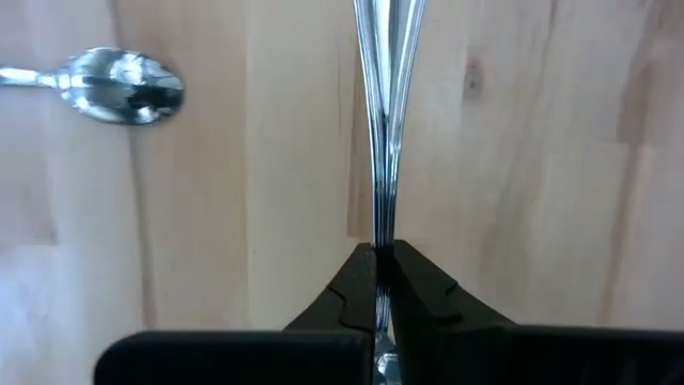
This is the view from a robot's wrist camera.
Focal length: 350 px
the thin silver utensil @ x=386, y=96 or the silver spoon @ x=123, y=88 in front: The thin silver utensil.
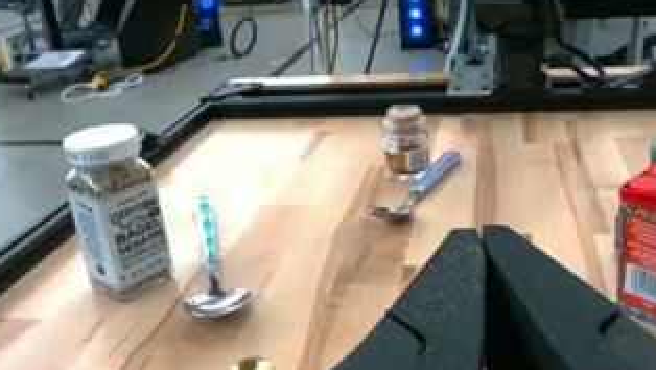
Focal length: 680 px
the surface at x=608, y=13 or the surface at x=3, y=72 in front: The surface at x=608, y=13.
